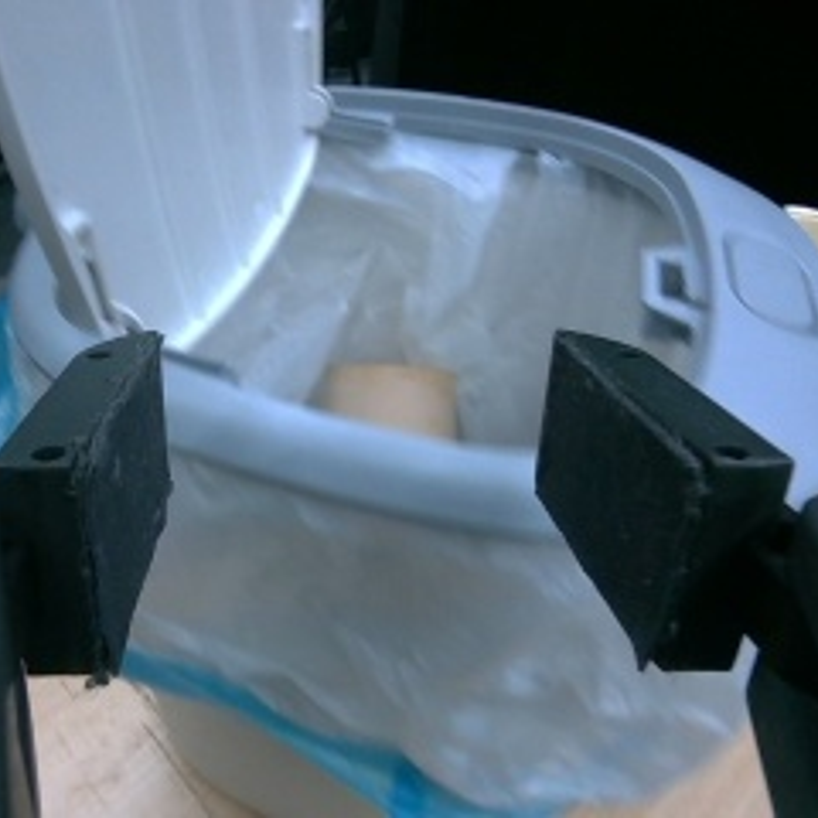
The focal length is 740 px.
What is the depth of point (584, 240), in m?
0.258
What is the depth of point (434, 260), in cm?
28.3
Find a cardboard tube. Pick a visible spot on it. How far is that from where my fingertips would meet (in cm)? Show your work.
Where the fingertips would meet: at (339, 377), depth ≈ 10.8 cm
Cardboard tube: at (393, 400), depth ≈ 28.6 cm
Forward = object depth - fingertip depth = 28.6 - 10.8 = 17.8 cm
Right of the fingertips ≈ 2.9 cm
Down from the fingertips ≈ 0.1 cm
Distance = sqrt(forward^2 + right^2 + down^2) = sqrt(17.8^2 + 2.9^2 + 0.1^2) = 18.0 cm
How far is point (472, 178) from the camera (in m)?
0.267
